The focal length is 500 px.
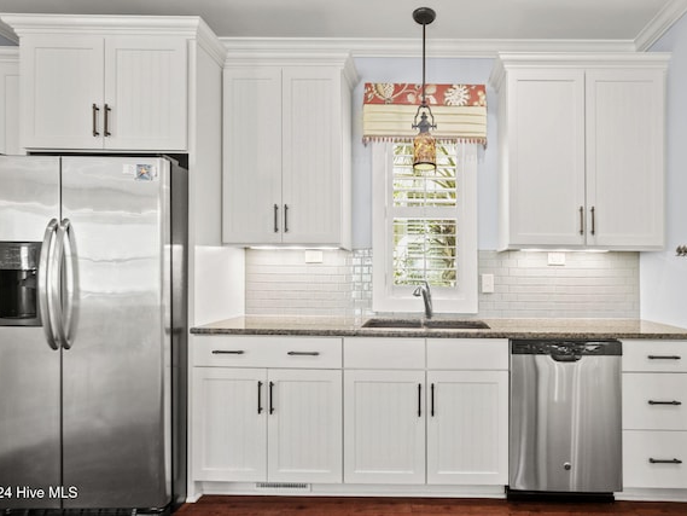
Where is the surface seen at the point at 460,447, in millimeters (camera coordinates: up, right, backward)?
(-1008, 624, -2667)

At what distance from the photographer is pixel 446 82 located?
11.1 feet

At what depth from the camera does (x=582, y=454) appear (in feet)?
8.49

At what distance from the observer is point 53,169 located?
249 cm

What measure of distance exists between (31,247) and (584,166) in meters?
3.02

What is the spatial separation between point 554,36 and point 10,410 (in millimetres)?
3776

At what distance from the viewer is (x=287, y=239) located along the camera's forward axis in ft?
10.1

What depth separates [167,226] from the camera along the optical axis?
100 inches

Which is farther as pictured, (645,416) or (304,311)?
(304,311)

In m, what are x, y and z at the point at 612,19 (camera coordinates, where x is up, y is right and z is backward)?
(1.43, 1.62, -3.00)

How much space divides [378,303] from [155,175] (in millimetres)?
1625

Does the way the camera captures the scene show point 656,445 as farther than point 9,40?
No

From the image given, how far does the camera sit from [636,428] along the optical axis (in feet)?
8.48

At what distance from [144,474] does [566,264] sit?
279 cm

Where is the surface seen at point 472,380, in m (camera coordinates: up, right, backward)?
(-0.65, 0.69, -2.66)

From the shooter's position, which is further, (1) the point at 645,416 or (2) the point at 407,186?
(2) the point at 407,186

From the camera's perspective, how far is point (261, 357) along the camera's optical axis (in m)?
2.74

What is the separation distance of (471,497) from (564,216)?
168cm

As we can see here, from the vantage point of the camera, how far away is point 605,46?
3.28 metres

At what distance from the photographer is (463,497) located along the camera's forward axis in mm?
2737

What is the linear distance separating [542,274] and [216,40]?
2503mm
